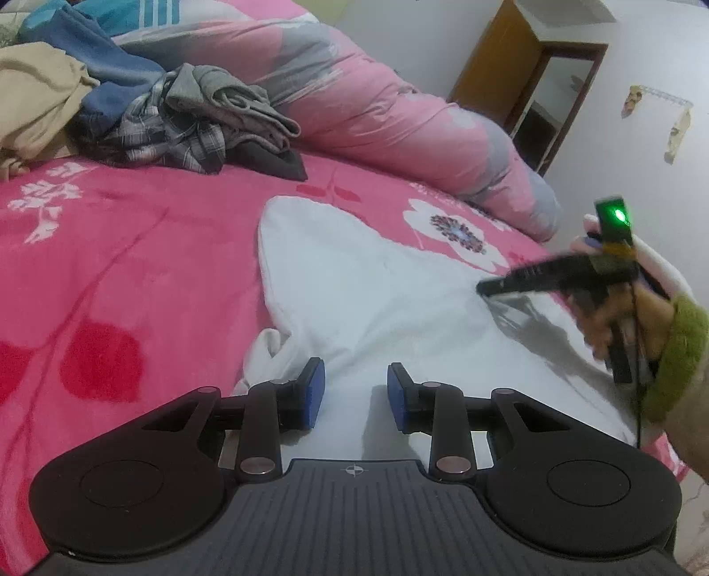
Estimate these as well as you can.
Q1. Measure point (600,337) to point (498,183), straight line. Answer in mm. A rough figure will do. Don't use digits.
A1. seven hundred fifty-eight millimetres

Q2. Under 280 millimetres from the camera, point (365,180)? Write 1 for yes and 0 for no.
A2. 0

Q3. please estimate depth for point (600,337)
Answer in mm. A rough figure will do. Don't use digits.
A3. two hundred sixty millimetres

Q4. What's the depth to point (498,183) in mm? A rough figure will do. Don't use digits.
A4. eight hundred ninety-five millimetres

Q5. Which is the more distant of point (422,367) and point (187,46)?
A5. point (187,46)

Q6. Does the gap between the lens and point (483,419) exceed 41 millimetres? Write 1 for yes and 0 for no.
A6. 1

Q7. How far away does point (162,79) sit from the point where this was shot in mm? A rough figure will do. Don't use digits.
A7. three hundred nine millimetres

